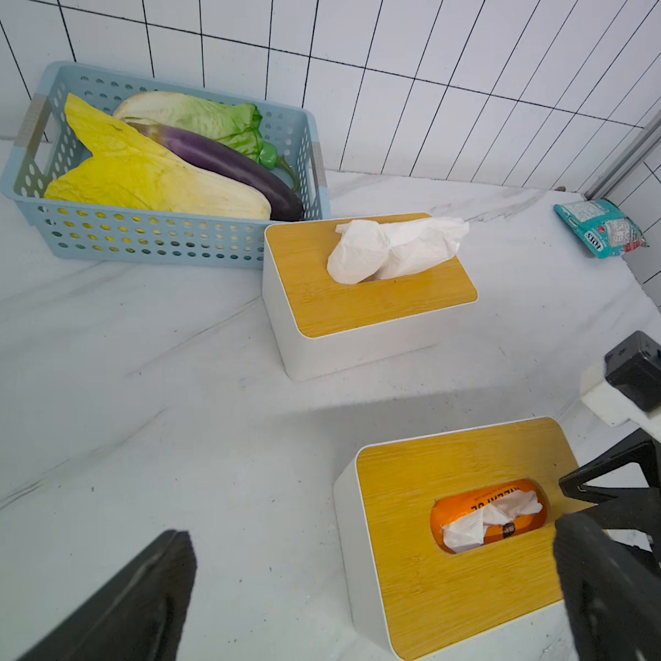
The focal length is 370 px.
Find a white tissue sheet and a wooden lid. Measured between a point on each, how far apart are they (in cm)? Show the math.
White tissue sheet: at (388, 251), depth: about 33.5 cm
Wooden lid: at (329, 306), depth: about 34.5 cm
Difference across the image: about 7.0 cm
Depth difference = 34.5 - 33.5 = 1.0 cm
Straight-line distance = sqrt(difference across the image^2 + depth difference^2) = sqrt(7.0^2 + 1.0^2) = 7.1 cm
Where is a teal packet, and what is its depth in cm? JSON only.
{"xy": [597, 221], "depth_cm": 68.8}
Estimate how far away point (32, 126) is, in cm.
35.2
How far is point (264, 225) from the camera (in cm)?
39.0
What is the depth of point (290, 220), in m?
0.472
